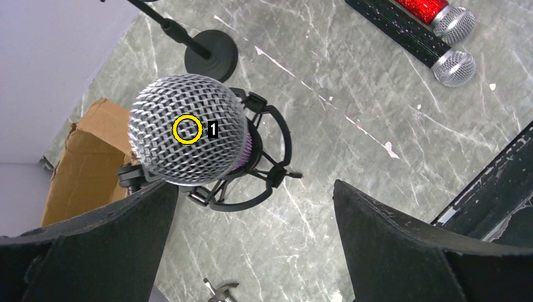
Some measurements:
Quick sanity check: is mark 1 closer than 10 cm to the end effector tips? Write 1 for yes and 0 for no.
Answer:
1
